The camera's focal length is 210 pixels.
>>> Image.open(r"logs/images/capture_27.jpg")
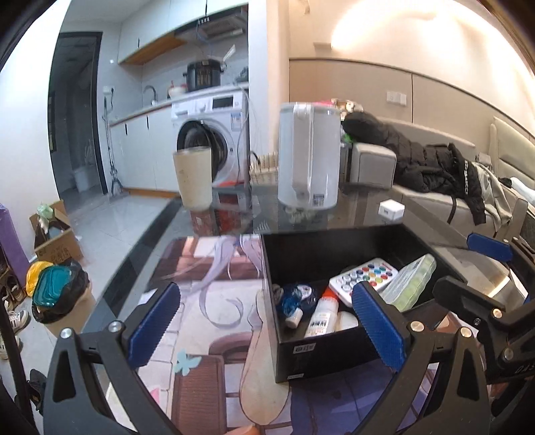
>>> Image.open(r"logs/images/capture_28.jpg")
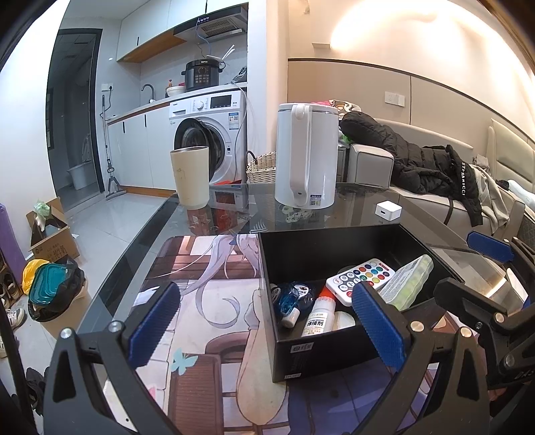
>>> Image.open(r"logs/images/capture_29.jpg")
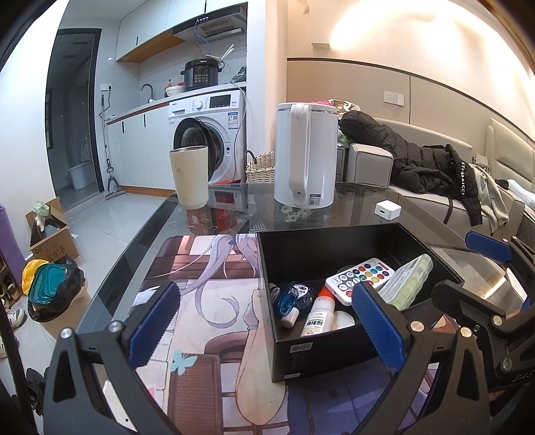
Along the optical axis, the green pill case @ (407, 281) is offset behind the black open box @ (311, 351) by 3.7 cm.
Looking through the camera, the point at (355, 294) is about 10.0 cm away.
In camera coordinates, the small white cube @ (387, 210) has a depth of 38.4 cm.
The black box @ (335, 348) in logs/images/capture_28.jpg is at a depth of 10.6 cm.
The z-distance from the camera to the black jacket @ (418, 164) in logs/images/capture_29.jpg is 91.5 cm.
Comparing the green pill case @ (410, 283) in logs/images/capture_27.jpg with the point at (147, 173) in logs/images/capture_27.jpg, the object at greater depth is the point at (147, 173) in logs/images/capture_27.jpg.
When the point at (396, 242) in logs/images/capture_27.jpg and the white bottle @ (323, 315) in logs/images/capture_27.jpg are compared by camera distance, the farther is the point at (396, 242) in logs/images/capture_27.jpg.
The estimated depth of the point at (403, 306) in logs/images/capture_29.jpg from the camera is 12.4 cm.
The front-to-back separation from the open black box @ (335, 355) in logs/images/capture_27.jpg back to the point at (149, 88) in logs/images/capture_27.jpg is 167.8 cm.
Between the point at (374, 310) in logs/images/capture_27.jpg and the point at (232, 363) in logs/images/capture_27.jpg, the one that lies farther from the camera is the point at (232, 363) in logs/images/capture_27.jpg.
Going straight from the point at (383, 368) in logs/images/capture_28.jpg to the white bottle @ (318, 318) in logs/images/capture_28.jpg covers 8.2 cm.
